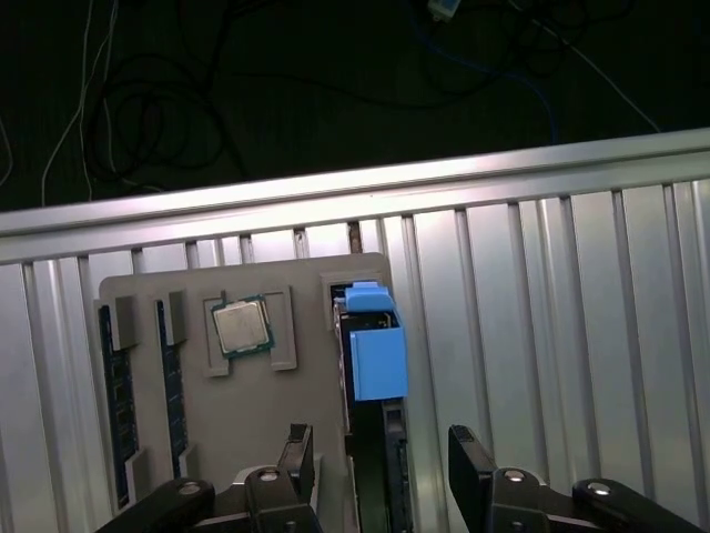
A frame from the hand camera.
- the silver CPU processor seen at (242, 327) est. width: 3.5 cm
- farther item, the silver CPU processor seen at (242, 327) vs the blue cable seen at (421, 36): the blue cable
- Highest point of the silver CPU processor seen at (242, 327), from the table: 2.0 cm
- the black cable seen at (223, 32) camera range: 110.3 cm
